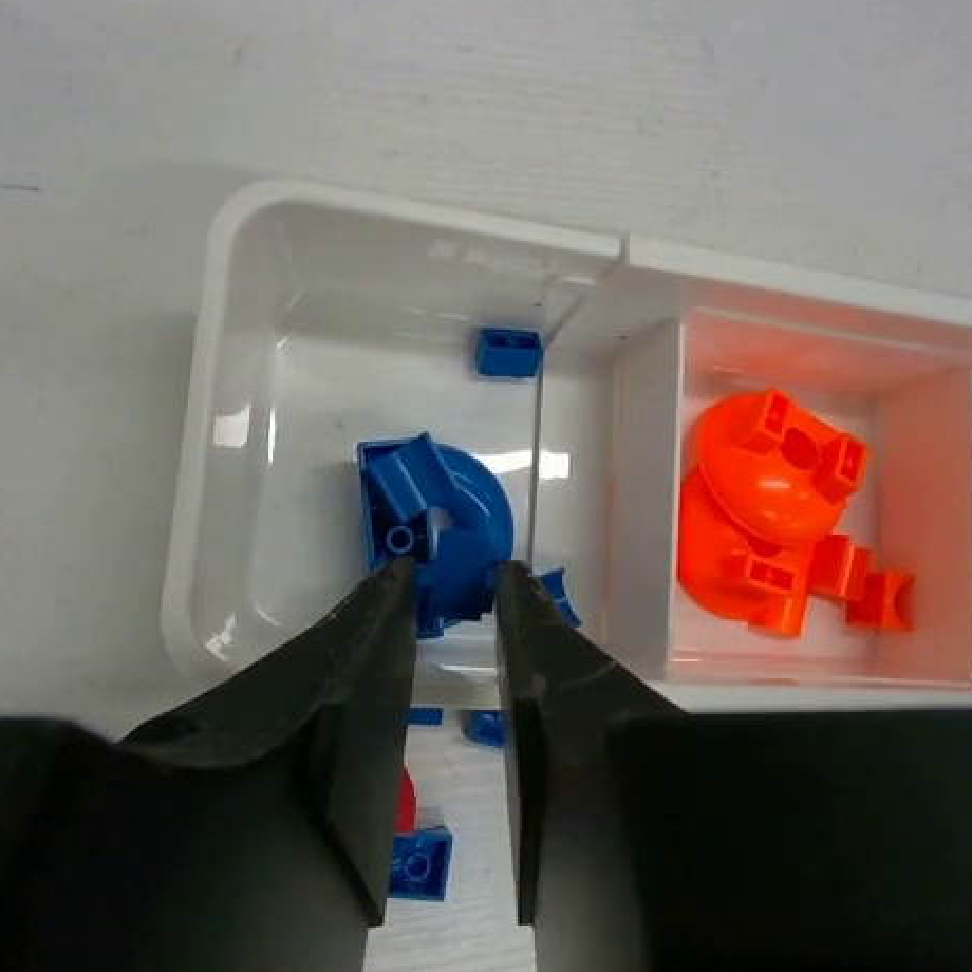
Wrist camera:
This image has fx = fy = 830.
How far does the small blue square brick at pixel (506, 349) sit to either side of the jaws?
Approximately 0.8 centimeters right.
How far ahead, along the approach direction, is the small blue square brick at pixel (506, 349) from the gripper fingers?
8.2 centimeters or so.
